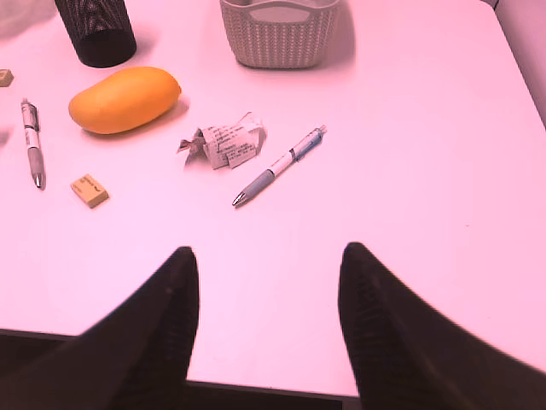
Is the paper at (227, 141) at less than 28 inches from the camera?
Yes.
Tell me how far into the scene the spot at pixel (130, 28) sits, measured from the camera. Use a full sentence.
From where the picture was taken, the spot at pixel (130, 28) is about 21.3 inches away.
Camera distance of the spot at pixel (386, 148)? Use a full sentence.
In camera coordinates, the spot at pixel (386, 148) has a depth of 17.8 inches.
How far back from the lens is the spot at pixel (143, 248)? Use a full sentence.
The range from the camera to the spot at pixel (143, 248) is 14.9 inches.
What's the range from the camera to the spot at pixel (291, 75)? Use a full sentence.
Measured from the camera, the spot at pixel (291, 75) is 20.7 inches away.
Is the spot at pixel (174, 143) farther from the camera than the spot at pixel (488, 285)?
Yes.
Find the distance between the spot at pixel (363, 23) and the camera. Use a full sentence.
The spot at pixel (363, 23) lies at roughly 23.4 inches from the camera.
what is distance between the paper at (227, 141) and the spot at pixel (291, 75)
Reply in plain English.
Straight-line distance, the paper at (227, 141) to the spot at pixel (291, 75): 6.3 inches.
